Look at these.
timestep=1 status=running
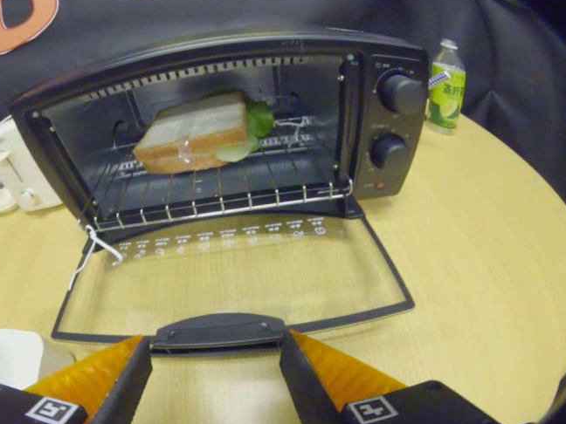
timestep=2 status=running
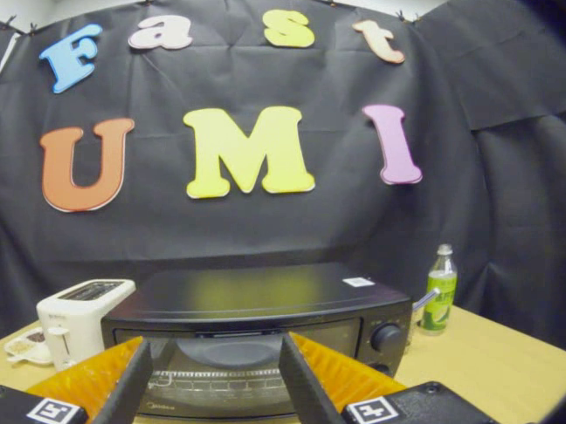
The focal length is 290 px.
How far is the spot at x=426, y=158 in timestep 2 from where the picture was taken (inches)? The depth is 36.4 inches.
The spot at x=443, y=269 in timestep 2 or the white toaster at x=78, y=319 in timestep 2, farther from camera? The more distant is the spot at x=443, y=269 in timestep 2.
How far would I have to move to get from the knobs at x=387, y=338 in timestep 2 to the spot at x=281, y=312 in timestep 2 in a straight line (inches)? approx 4.6 inches
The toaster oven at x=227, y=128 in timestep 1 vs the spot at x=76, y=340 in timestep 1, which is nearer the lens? The spot at x=76, y=340 in timestep 1 is closer to the camera.
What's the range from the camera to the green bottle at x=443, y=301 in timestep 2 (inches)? About 18.1 inches.
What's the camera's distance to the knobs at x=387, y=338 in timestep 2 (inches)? 9.8 inches from the camera.
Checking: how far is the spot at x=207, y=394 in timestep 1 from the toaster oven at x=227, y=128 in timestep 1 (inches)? The distance is about 9.2 inches.
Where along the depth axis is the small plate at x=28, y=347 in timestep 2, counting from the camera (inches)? Depth: 13.0 inches.
